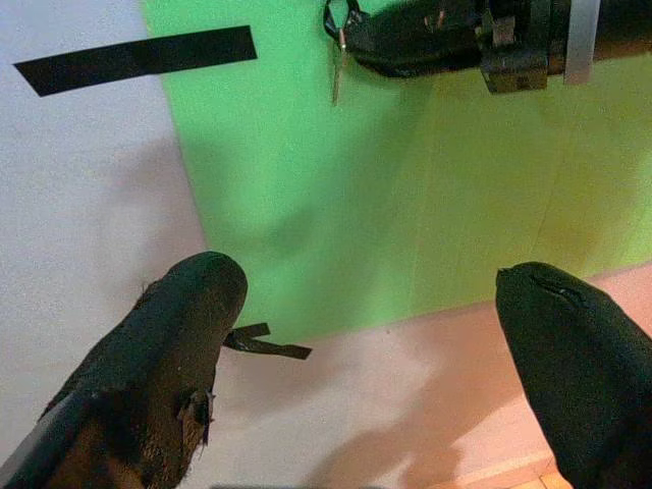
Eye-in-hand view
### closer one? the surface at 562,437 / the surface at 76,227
The surface at 562,437 is closer to the camera.

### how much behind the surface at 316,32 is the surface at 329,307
I'd say 5.4 inches.

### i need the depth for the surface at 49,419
It's roughly 2.2 inches from the lens.

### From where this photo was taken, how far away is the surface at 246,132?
9.8 inches.

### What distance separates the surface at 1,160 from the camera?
The surface at 1,160 sits about 9.0 inches away.

